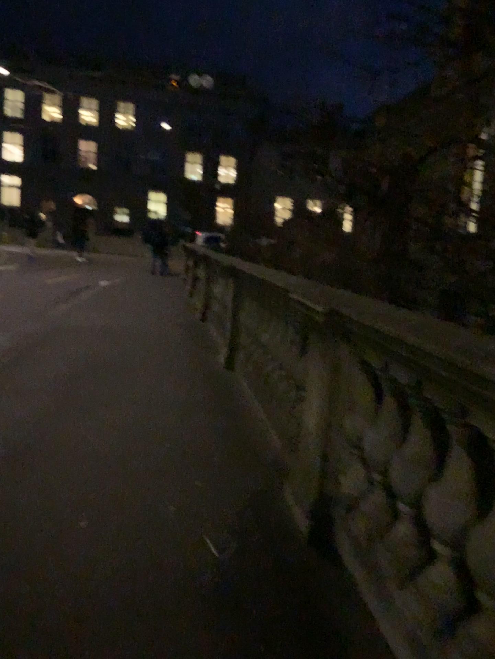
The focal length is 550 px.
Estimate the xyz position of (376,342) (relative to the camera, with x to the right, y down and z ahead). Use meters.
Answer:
(0.51, 0.08, 2.18)

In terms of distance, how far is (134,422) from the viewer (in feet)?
12.7

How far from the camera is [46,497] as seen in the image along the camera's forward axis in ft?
9.01

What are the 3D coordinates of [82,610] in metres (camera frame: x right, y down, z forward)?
(-0.57, 1.01, 1.94)

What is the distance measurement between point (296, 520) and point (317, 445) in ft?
1.60

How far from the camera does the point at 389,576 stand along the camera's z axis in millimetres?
1964

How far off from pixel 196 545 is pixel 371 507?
2.51ft

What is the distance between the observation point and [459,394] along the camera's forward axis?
158cm

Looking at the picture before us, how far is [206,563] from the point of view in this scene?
225 centimetres

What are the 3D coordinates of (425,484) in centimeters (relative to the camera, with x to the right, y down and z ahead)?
(60, 55, 187)

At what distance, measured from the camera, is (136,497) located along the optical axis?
2.80 meters

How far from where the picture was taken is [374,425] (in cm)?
234

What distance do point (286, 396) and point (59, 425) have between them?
61.7 inches

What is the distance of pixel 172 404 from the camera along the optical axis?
4.36 m

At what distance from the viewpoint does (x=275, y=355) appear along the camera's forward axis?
14.1 ft

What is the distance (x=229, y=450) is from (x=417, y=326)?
1.88 m

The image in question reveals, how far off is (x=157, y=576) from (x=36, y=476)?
114cm

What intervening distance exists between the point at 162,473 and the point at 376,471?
132cm
